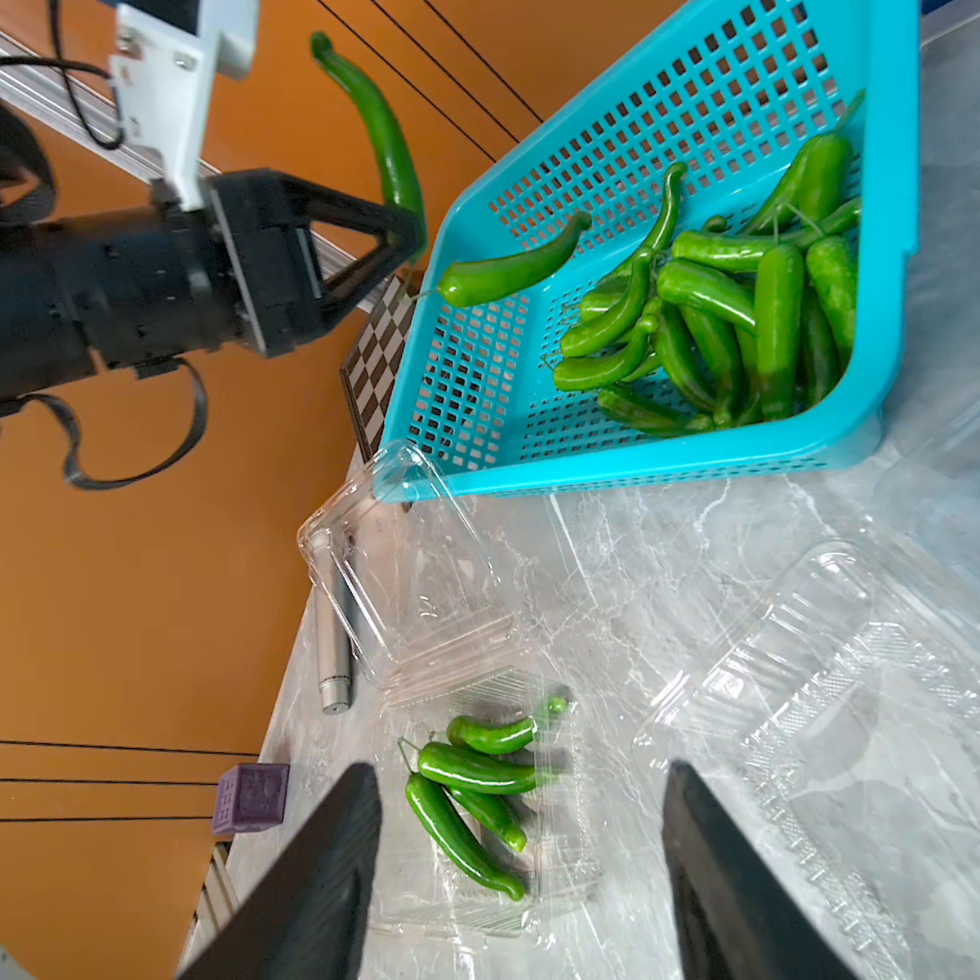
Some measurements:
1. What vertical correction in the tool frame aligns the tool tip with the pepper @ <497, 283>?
It's 0.044 m up in the gripper's frame.
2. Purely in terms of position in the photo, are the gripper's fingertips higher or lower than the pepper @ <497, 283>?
The gripper's fingertips are lower in the photo.
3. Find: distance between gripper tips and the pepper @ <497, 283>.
Close to 0.242 m.
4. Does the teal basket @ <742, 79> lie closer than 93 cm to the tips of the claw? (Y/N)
Y
